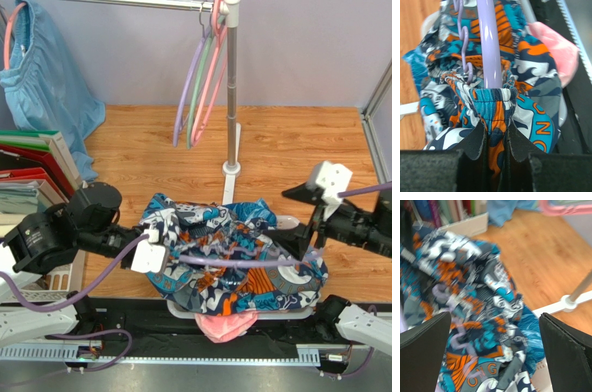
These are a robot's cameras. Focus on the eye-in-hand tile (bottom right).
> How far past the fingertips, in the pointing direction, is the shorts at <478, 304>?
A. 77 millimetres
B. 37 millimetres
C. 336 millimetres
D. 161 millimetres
D
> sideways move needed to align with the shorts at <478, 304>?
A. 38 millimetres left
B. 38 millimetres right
A
